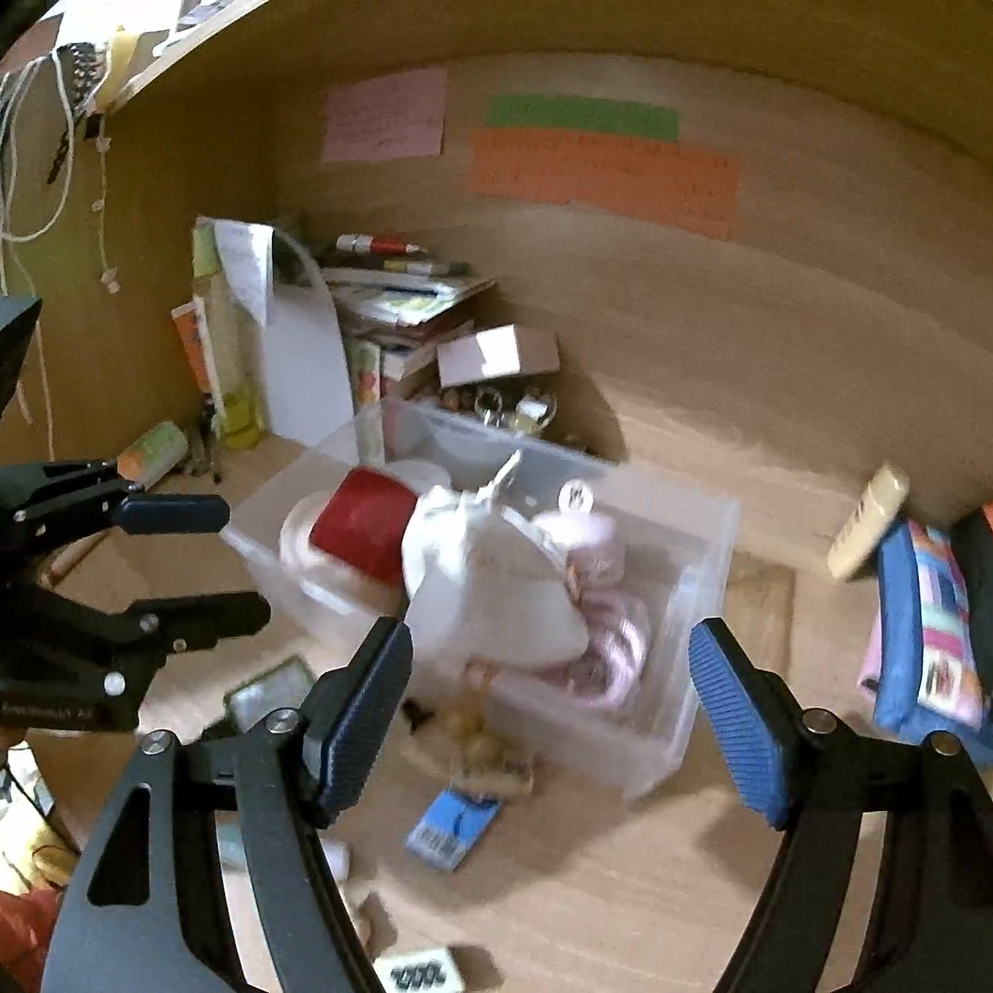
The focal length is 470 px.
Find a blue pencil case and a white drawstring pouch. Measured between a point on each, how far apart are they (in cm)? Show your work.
Blue pencil case: at (930, 635), depth ≈ 21.3 cm
White drawstring pouch: at (487, 589), depth ≈ 19.3 cm
Offset in the image plane ≈ 26.5 cm
Depth offset = 21.3 - 19.3 = 2.0 cm
Distance = √(offset in the image plane² + depth offset²) = √(26.5² + 2.0²) = 26.6 cm
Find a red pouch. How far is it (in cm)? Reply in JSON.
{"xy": [365, 528], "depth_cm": 22.1}
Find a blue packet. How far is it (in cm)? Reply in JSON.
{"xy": [453, 829], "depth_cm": 18.2}
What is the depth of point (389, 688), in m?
0.097
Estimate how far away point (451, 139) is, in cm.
29.7
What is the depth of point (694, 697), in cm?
17.4
